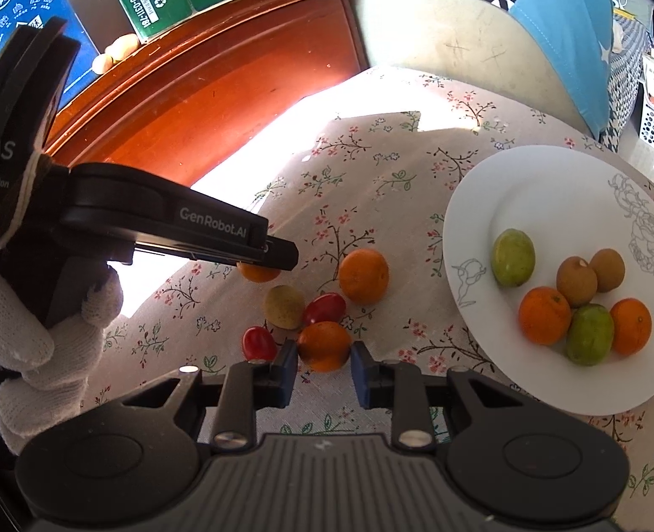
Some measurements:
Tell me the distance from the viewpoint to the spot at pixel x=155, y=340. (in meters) 0.22 meters from the camera.
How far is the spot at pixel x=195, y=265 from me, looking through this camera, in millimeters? I'd say 259 millimeters.
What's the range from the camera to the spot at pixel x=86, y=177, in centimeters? Somewhere near 8 centimeters.
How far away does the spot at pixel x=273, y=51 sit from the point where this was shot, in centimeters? It's roughly 30 centimeters from the lens.
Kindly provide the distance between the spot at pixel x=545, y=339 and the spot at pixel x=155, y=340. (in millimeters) They're about 272 millimeters apart.
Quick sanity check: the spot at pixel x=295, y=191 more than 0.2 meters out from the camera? Yes.
